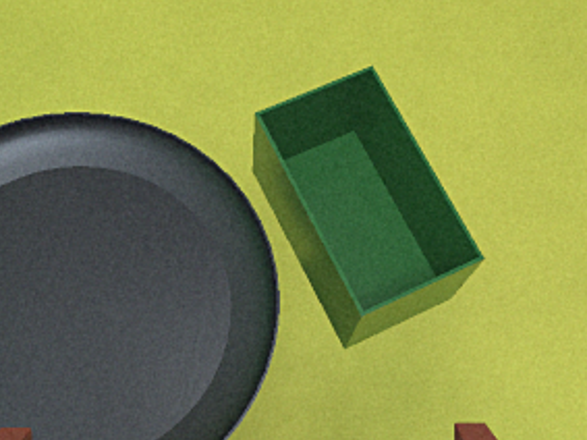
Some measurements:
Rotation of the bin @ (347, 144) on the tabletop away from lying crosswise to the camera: 64°
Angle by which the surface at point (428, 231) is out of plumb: 0°
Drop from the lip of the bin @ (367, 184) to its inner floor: 0.060 m
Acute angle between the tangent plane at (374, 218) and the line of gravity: 90°
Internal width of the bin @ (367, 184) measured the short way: 0.058 m
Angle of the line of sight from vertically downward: 22°
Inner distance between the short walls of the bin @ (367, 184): 0.102 m
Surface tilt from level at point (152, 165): 18°
